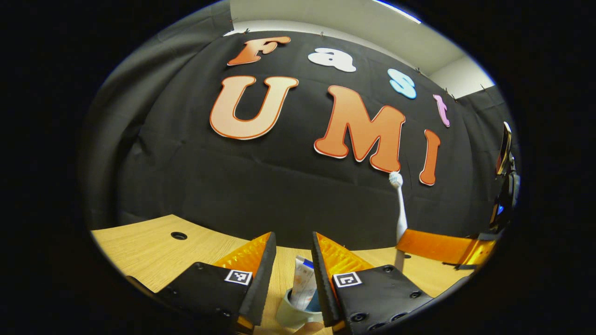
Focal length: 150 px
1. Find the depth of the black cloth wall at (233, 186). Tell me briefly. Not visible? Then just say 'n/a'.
Depth: 50cm.
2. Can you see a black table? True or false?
False
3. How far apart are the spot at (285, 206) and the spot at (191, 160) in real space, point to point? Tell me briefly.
Looks like 42cm.
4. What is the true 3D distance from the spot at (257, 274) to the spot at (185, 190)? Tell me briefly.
Best guess: 60cm.
